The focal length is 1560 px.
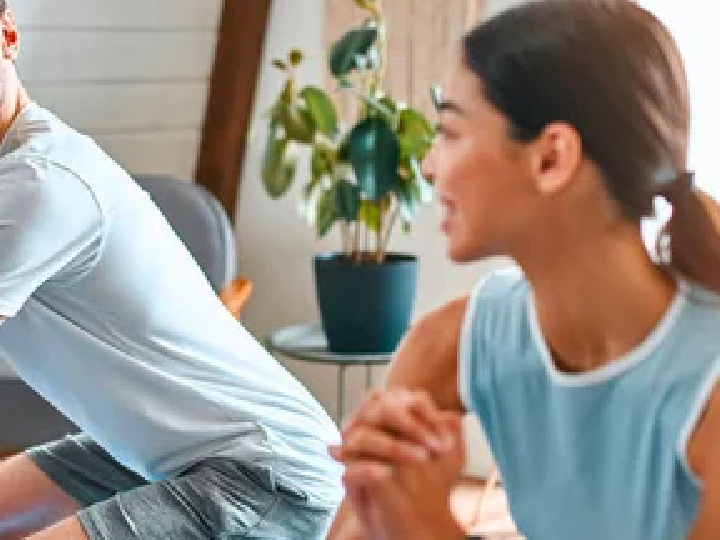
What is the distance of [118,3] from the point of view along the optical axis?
4.11 meters

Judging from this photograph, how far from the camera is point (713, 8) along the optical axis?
3917 mm

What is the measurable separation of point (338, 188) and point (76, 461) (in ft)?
5.52

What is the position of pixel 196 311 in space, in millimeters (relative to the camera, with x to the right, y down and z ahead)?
(-211, 53, 2009)

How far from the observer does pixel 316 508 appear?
1.99 metres

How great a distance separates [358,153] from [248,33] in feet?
3.10

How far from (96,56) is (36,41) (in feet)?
0.67

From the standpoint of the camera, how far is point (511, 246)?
1.32 metres

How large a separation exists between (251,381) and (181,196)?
1.91m

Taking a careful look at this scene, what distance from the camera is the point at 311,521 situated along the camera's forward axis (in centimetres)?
199

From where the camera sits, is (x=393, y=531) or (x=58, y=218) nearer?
(x=393, y=531)

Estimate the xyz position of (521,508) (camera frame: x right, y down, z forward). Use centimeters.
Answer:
(15, 22, 142)

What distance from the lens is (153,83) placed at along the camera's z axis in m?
4.32

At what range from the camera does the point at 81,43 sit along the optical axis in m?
4.09

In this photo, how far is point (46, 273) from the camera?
1.88 m

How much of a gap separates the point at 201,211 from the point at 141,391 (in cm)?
192

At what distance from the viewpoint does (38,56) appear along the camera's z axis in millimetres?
4009

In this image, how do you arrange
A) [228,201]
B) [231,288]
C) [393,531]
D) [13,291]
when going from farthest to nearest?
[228,201], [231,288], [13,291], [393,531]

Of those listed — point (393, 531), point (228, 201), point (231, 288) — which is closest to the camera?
point (393, 531)

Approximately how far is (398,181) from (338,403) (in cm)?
84

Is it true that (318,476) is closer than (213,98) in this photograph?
Yes

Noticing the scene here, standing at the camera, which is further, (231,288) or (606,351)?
(231,288)

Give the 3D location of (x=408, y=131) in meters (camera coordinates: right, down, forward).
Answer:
(0.11, -0.32, 3.66)
